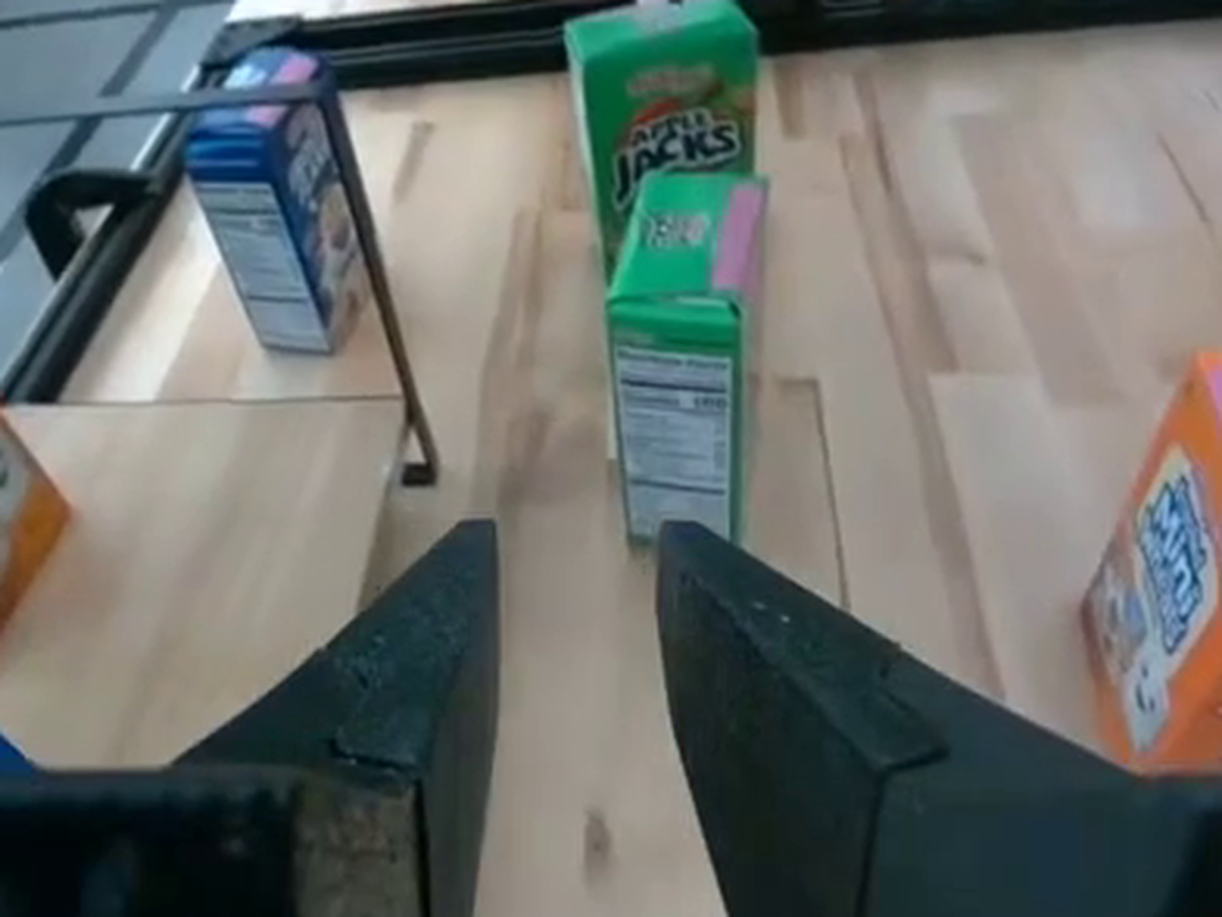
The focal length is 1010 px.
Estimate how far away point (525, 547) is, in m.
0.390
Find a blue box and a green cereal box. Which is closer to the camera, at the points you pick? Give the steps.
Blue box: pixel (263, 148), depth ≈ 40.9 cm
Green cereal box: pixel (690, 254), depth ≈ 30.6 cm
Depths: 30.6 < 40.9
Closer to the camera: green cereal box
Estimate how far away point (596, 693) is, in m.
0.343
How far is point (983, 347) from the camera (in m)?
0.424
